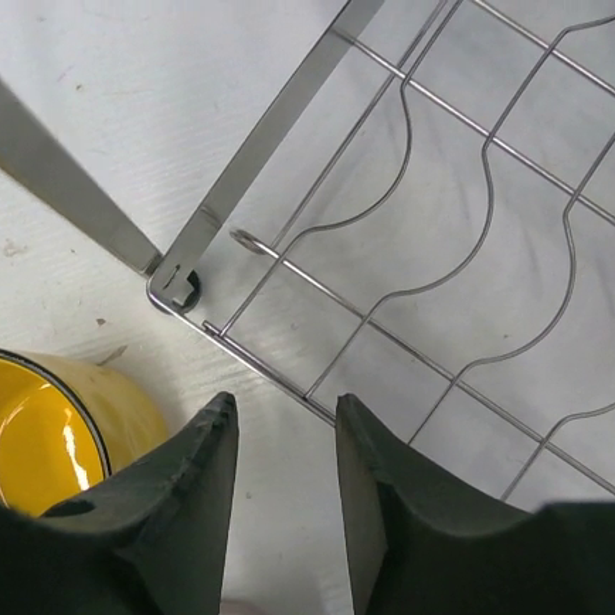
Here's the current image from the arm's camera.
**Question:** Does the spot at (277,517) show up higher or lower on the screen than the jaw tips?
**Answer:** The spot at (277,517) is lower in the photo.

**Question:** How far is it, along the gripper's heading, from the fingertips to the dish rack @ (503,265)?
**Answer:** 0.103 m more.

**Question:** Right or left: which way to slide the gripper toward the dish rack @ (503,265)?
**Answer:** right

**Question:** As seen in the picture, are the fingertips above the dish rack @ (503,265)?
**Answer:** No.

